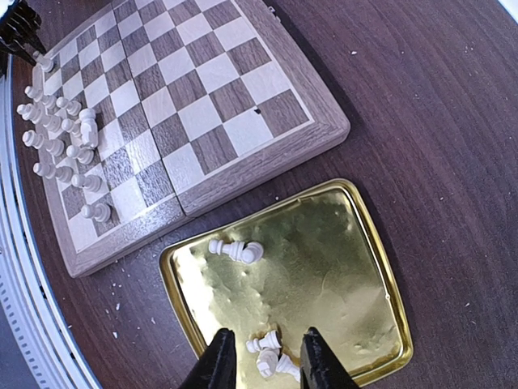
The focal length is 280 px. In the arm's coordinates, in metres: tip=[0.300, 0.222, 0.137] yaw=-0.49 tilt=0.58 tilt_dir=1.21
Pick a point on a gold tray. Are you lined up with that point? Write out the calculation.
Gold tray: pixel (322, 275)
Spot straight below the gripper: (279, 284)
Offset right in the image: about 0.036 m
Offset up in the image: about 0.005 m
Image right, in the arm's axes = (cos(yaw), sin(yaw)) = (cos(-0.49), sin(-0.49)) = (0.882, -0.471)
Image up, in the arm's axes = (-sin(yaw), cos(yaw)) = (0.471, 0.882)
Move = offset right * image right + offset up * image up = 0.036 * (0.882, -0.471) + 0.005 * (0.471, 0.882) = (0.034, -0.013) m
Goal = tip + move = (0.300, 0.222) + (0.034, -0.013) = (0.334, 0.209) m
Length of the move = sqrt(0.034^2 + (-0.013)^2) = 0.036 m
Lined up (within 0.02 m)? 0.036 >= 0.02, so no
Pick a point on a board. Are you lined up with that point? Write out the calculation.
Board: pixel (209, 103)
Spot straight below the gripper: (279, 284)
Offset right in the image: about -0.052 m
Offset up in the image: about 0.144 m
Image right, in the arm's axes = (cos(yaw), sin(yaw)) = (cos(-0.49), sin(-0.49)) = (0.882, -0.471)
Image up, in the arm's axes = (-sin(yaw), cos(yaw)) = (0.471, 0.882)
Move = offset right * image right + offset up * image up = -0.052 * (0.882, -0.471) + 0.144 * (0.471, 0.882) = (0.022, 0.151) m
Goal = tip + move = (0.300, 0.222) + (0.022, 0.151) = (0.322, 0.373) m
Length of the move = sqrt(0.022^2 + 0.151^2) = 0.153 m
Lined up (within 0.02 m)? 0.153 >= 0.02, so no
